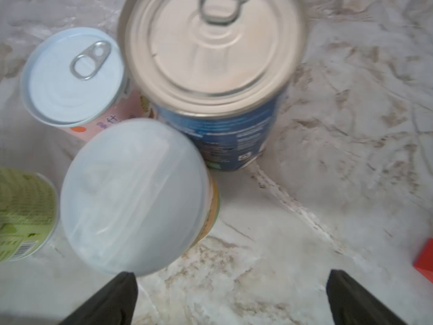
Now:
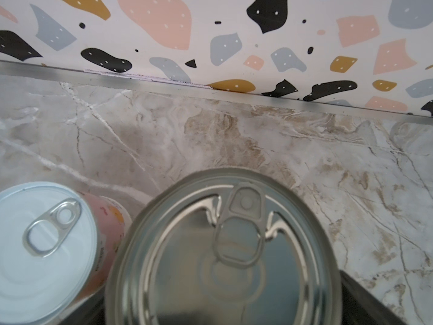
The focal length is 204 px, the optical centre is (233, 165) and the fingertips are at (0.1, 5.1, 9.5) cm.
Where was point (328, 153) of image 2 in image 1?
[335, 33]
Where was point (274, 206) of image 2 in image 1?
out of view
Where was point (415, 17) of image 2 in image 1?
out of view
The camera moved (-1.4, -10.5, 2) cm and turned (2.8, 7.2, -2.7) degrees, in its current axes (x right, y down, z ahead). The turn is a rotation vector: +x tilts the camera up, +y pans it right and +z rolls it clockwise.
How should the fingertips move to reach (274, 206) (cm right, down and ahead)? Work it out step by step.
In image 1: out of view, so can't triangulate
Depth by eye ≈ 8.3 cm
Right of the camera = (x - centre x) × depth / focal length = (274 - 233) × 8.3 / 204 = 1.7 cm
Down from the camera = (y - centre y) × depth / focal length = (206 - 165) × 8.3 / 204 = 1.7 cm
Offset = (right, down, depth) - fingertips = (1.7, 1.7, 8.3) - (0.1, 5.1, 9.5) = (1.6, -3.4, -1.2) cm
Between the fingers? no
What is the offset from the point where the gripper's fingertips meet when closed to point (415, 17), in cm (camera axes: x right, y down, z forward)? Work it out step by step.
In image 1: out of view, so can't triangulate
Depth by eye ≈ 15.6 cm
Right of the camera ≈ 14.0 cm
Down from the camera ≈ -10.6 cm
Offset = (right, down, depth) - fingertips = (14.0, -10.6, 15.6) - (0.1, 5.1, 9.5) = (13.9, -15.7, 6.1) cm
Between the fingers? no
